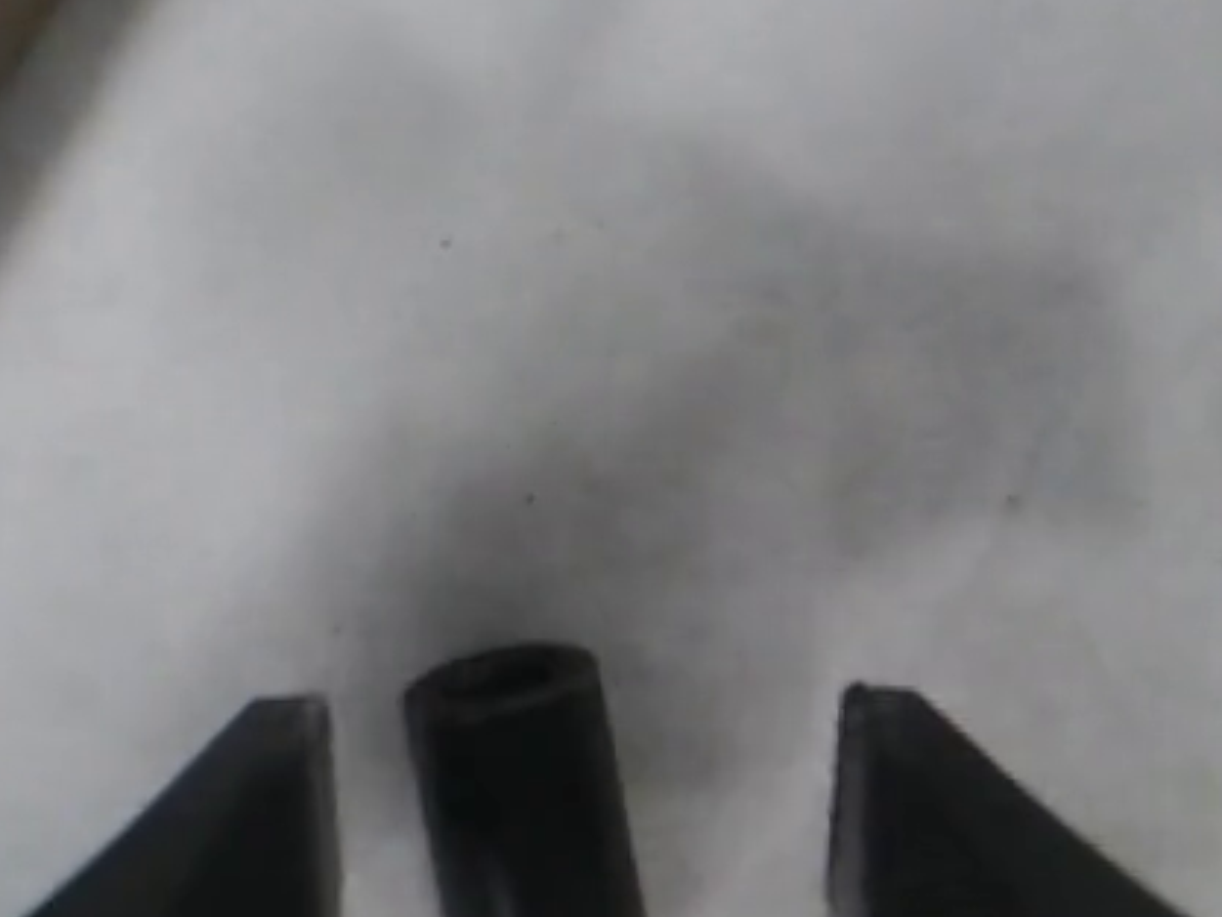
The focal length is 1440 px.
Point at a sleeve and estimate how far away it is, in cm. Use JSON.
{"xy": [531, 874], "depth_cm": 11.9}
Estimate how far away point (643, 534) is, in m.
0.132
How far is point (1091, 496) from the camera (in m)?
0.136
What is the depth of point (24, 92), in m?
0.122
